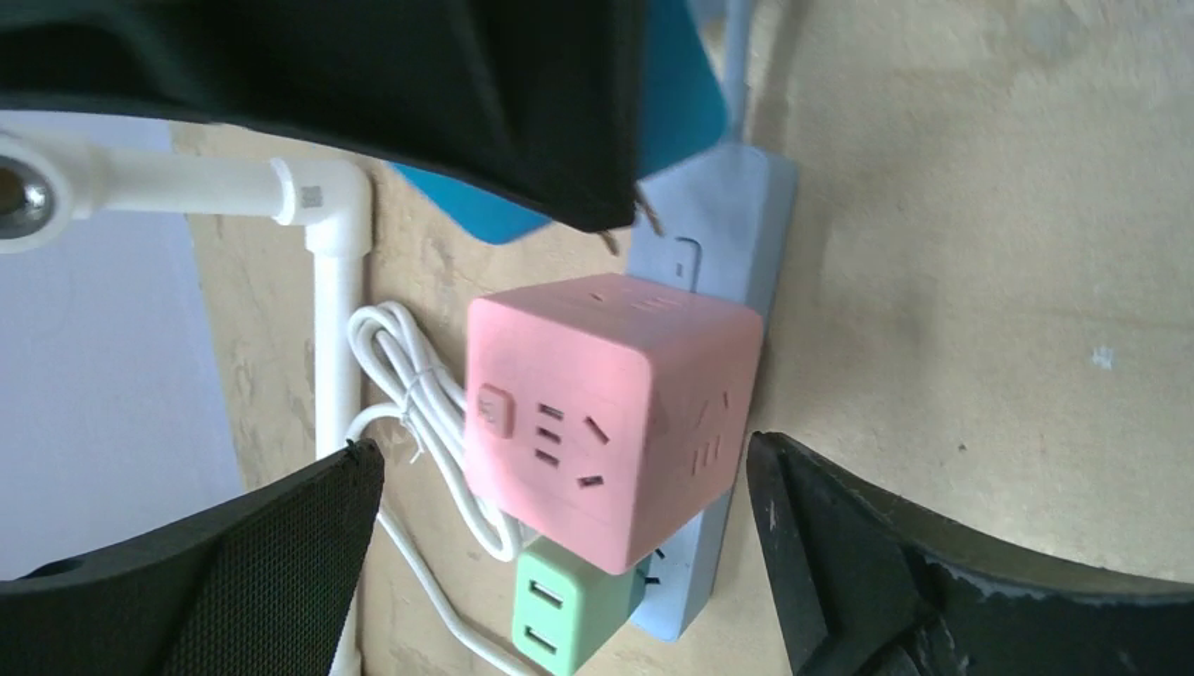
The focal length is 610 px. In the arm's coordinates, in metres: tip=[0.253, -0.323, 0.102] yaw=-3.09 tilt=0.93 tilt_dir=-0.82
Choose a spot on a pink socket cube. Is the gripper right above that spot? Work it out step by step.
Pink socket cube: pixel (611, 358)
Going straight down, the gripper lands at: (574, 442)
Gap right in the image ~ 0.013 m
Gap up in the image ~ 0.022 m
Image right, in the arm's axes = (cos(yaw), sin(yaw)) = (cos(-3.09), sin(-3.09)) = (-0.999, -0.052)
Image up, in the arm's axes = (-sin(yaw), cos(yaw)) = (0.052, -0.999)
Move = gap right * image right + gap up * image up = 0.013 * (-0.999, -0.052) + 0.022 * (0.052, -0.999) = (-0.012, -0.023) m
New position = tip + move = (0.253, -0.323) + (-0.012, -0.023) = (0.241, -0.346) m
Distance to move = sqrt((-0.012)**2 + (-0.023)**2) = 0.026 m
Lined up (within 0.02 m)? 0.026 >= 0.02, so no
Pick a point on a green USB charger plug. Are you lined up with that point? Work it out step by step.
Green USB charger plug: pixel (577, 602)
Going straight down, the gripper lands at: (574, 442)
Gap right in the image ~ -0.013 m
Gap up in the image ~ -0.056 m
Image right, in the arm's axes = (cos(yaw), sin(yaw)) = (cos(-3.09), sin(-3.09)) = (-0.999, -0.052)
Image up, in the arm's axes = (-sin(yaw), cos(yaw)) = (0.052, -0.999)
Move = gap right * image right + gap up * image up = -0.013 * (-0.999, -0.052) + (-0.056) * (0.052, -0.999) = (0.010, 0.057) m
New position = tip + move = (0.253, -0.323) + (0.010, 0.057) = (0.263, -0.266) m
Distance to move = sqrt(0.010**2 + 0.057**2) = 0.058 m
Lined up (within 0.02 m)? 0.058 >= 0.02, so no
